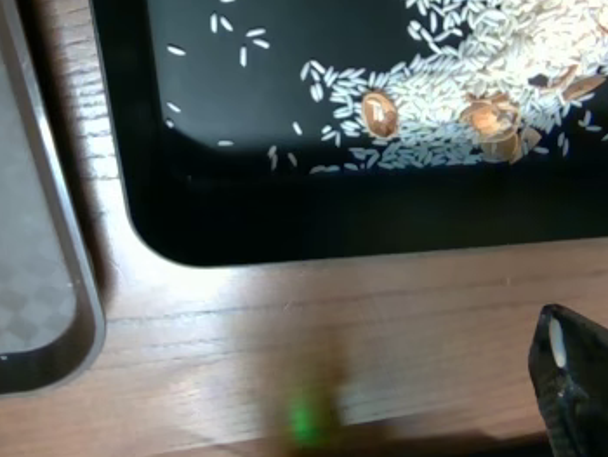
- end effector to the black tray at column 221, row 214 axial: 4.5 in.
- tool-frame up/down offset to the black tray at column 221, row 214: Down 1.6 in.
